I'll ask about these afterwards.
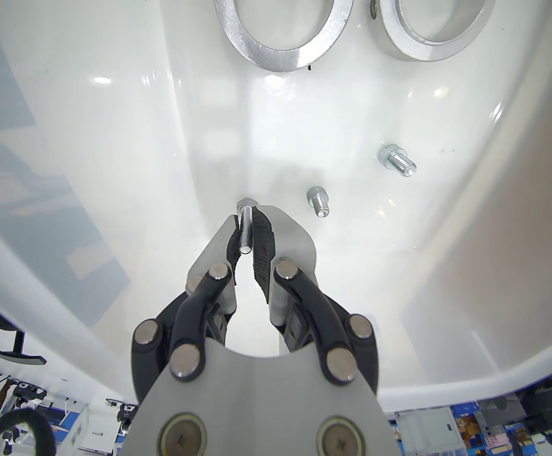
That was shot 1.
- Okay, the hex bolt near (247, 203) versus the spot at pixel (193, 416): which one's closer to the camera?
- The spot at pixel (193, 416)
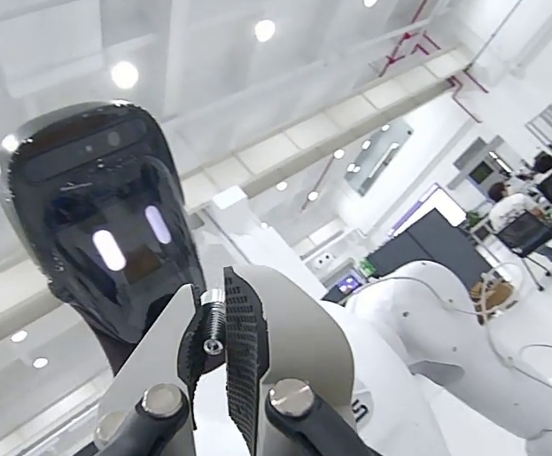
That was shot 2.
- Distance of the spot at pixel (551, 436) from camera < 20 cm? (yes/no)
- No
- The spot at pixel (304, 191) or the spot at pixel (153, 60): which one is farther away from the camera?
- The spot at pixel (304, 191)
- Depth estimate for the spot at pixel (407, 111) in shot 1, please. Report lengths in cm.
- 10.1 cm
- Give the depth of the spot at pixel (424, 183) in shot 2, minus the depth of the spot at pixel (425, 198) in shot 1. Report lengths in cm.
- 630.1 cm
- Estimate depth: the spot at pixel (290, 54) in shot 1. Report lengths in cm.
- 7.6 cm
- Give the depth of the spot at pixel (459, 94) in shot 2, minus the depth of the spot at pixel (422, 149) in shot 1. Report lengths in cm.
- 646.2 cm
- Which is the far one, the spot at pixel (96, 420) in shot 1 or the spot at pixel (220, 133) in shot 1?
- The spot at pixel (96, 420) in shot 1
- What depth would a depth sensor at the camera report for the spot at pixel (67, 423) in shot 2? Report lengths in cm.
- 547.9 cm
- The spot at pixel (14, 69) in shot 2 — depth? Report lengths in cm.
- 334.7 cm
